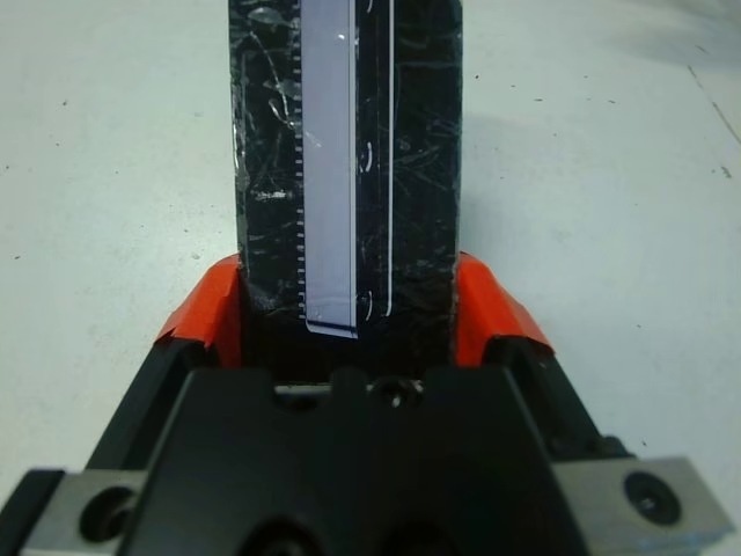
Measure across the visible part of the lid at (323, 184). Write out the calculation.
True span ≈ 6.1 cm
Endpoints: (236, 184), (459, 184)
Apparent span = 459 - 236 = 223 px
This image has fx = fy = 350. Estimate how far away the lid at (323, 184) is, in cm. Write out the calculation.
Depth = focal length · true span / apparent span = 350 · 6.1 / 223 = 9.6 cm
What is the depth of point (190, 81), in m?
0.178
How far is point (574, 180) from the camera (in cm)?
15.2
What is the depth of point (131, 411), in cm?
6.6
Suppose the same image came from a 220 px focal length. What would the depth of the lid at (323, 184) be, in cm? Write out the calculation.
Depth = focal length · true span / apparent span = 220 · 6.1 / 223 = 6.0 cm
